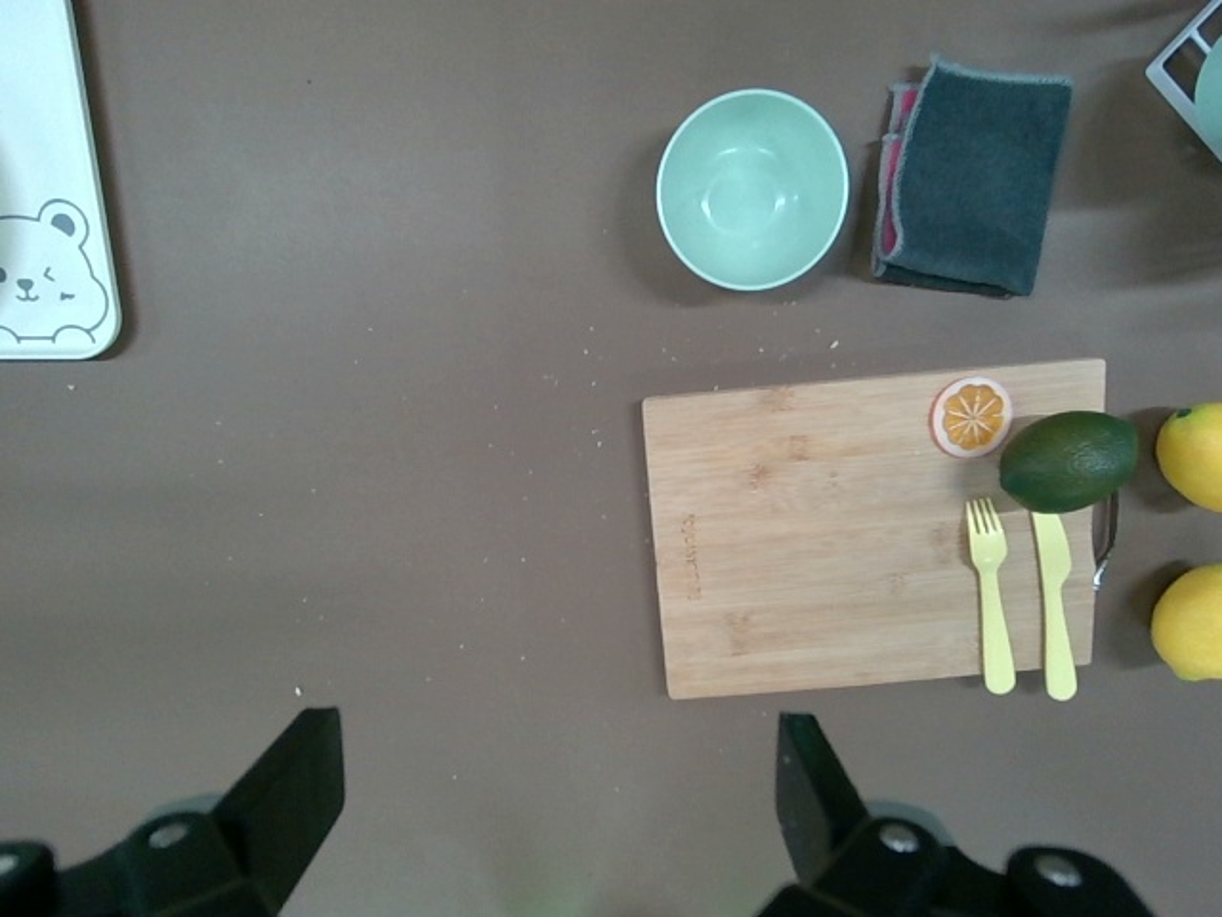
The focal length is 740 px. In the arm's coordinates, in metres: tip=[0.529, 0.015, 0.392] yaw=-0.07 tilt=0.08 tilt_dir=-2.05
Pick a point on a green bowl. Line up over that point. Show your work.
Green bowl: at (753, 172)
Spot straight below the gripper: (613, 441)
Offset right in the picture ≈ 0.095 m
Offset up in the picture ≈ 0.185 m
Picture right, in the arm's axes = (cos(yaw), sin(yaw)) = (cos(-0.07), sin(-0.07)) = (0.998, -0.070)
Picture up, in the arm's axes = (-sin(yaw), cos(yaw)) = (0.070, 0.998)
Move = offset right × picture right + offset up × picture up = 0.095 × (0.998, -0.070) + 0.185 × (0.070, 0.998) = (0.108, 0.178) m
Goal = tip + move = (0.529, 0.015) + (0.108, 0.178) = (0.637, 0.193) m
Distance to move = √(0.108² + 0.178²) = 0.208 m
Already lined up (within 0.02 m)? 0.208 ≥ 0.02, so no
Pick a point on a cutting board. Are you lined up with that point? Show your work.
Cutting board: at (808, 501)
Spot straight below the gripper: (613, 441)
Offset right in the picture ≈ 0.142 m
Offset up in the picture ≈ -0.042 m
Picture right, in the arm's axes = (cos(yaw), sin(yaw)) = (cos(-0.07), sin(-0.07)) = (0.998, -0.070)
Picture up, in the arm's axes = (-sin(yaw), cos(yaw)) = (0.070, 0.998)
Move = offset right × picture right + offset up × picture up = 0.142 × (0.998, -0.070) + (-0.042) × (0.070, 0.998) = (0.139, -0.052) m
Goal = tip + move = (0.529, 0.015) + (0.139, -0.052) = (0.668, -0.037) m
Distance to move = √(0.139² + (-0.052)²) = 0.148 m
Lined up (within 0.02 m)? 0.148 ≥ 0.02, so no
